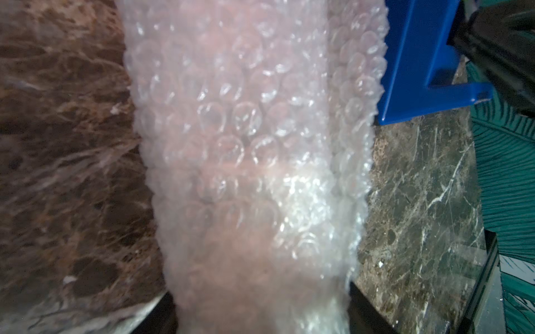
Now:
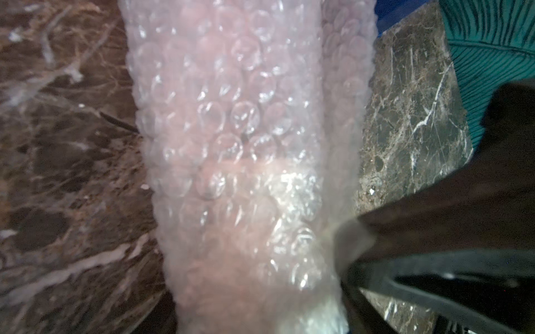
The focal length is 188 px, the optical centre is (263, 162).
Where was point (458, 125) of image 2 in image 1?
[472, 203]
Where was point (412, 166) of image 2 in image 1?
[422, 241]
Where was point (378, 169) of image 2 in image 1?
[389, 243]
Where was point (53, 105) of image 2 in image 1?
[130, 168]
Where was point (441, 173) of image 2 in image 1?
[449, 250]
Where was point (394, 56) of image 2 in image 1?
[420, 134]
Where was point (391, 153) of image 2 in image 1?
[404, 227]
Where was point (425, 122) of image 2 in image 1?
[440, 198]
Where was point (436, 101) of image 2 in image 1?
[454, 178]
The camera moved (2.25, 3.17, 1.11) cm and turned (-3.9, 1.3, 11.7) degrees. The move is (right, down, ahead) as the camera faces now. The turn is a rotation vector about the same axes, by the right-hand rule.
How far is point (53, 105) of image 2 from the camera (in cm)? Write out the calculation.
Match in image 1: (130, 168)
Lens distortion: small
Corrected for the turn = (130, 168) rotated by (3.9, -1.3, -11.7) degrees = (127, 183)
Disparity in y = 183 - 105 = 78 px
Pixels from centre = 183 - 162 = 21 px
Depth = (focal length * move down - pixels from centre * move ahead) / disparity = (188 * 3.17 - 21 * 1.11) / 78 = (595.96 - 23.31) / 78 = 572.65 / 78 = 7.3 cm
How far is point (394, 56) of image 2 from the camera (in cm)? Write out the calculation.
Match in image 1: (420, 134)
Lens distortion: small, but non-square pixels can throw off triangulation
Depth: about 22.2 cm
